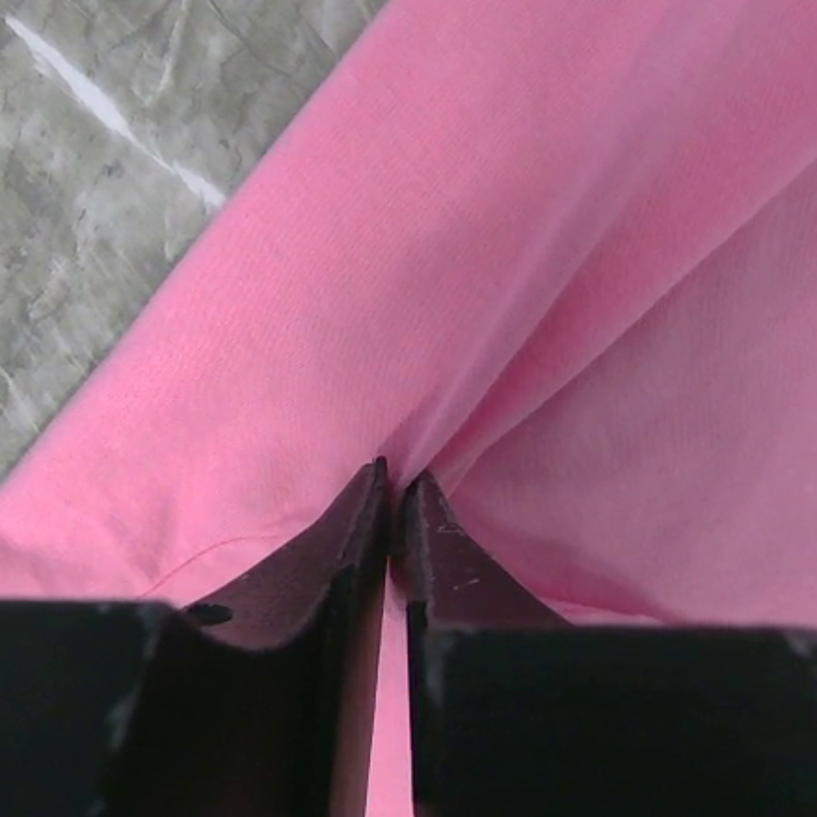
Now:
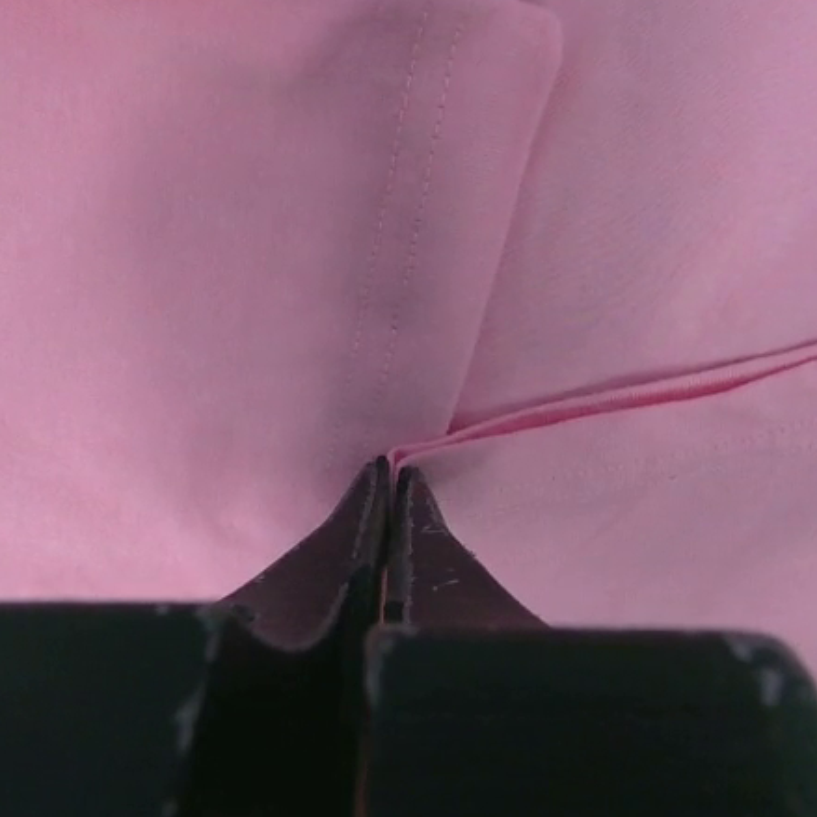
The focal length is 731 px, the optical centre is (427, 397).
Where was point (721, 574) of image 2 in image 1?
out of view
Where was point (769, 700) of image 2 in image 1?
on the gripper
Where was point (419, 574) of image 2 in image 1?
on the gripper
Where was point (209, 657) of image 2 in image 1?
on the gripper
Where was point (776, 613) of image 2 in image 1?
out of view
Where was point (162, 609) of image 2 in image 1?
on the gripper
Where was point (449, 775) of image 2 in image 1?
on the gripper
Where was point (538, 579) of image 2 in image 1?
out of view
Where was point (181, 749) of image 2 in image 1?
on the gripper
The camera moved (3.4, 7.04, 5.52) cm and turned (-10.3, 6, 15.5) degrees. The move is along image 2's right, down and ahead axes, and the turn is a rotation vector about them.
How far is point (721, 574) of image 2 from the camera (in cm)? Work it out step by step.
Match in image 1: out of view, so can't triangulate
Estimated depth ≈ 17.7 cm
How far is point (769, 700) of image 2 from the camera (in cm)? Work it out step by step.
Match in image 1: it moves with the camera, so can't triangulate
Estimated depth ≈ 3.1 cm
